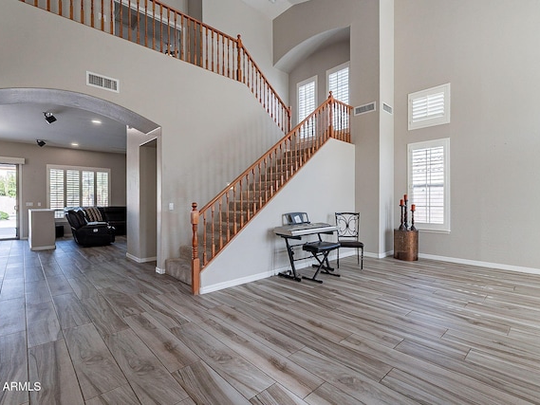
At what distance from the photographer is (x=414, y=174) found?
226 inches

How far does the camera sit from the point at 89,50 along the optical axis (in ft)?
12.2

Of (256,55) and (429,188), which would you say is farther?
(256,55)

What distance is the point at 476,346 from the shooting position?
2245 millimetres

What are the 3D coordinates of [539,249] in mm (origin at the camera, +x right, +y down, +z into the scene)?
(4488, 788, 4323)

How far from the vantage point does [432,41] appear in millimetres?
5458

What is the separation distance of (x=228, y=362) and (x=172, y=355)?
1.60 ft

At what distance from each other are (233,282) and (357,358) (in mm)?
2238

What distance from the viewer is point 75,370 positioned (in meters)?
2.02

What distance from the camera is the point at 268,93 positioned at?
6330 mm

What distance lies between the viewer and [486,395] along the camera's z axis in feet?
5.50

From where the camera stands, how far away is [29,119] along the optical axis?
22.5 ft

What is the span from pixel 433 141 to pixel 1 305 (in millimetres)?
7429

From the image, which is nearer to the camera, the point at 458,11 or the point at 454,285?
the point at 454,285

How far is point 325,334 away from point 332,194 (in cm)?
348

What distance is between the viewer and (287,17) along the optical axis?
7.63 metres

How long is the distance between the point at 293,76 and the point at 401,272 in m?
6.75

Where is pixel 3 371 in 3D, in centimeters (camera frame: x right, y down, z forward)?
(-198, 125, 203)

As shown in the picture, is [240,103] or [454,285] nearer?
[454,285]

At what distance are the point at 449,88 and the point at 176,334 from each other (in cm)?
628

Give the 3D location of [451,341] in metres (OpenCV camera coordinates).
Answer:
(1.61, 1.24, 2.33)

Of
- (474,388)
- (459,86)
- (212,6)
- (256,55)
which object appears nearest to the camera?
(474,388)

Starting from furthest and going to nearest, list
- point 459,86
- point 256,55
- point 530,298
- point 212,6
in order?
1. point 256,55
2. point 212,6
3. point 459,86
4. point 530,298
